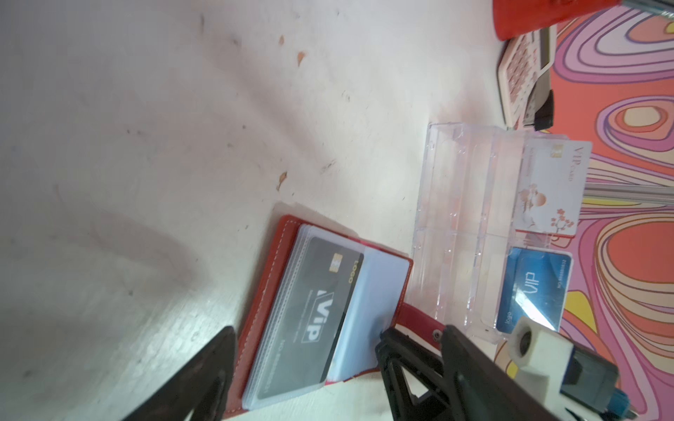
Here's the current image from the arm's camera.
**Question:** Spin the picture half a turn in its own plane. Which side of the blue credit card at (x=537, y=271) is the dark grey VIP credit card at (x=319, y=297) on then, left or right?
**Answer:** right

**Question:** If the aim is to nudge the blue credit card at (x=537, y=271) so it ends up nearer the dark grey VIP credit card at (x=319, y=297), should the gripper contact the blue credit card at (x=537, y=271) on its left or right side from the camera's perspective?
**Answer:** right

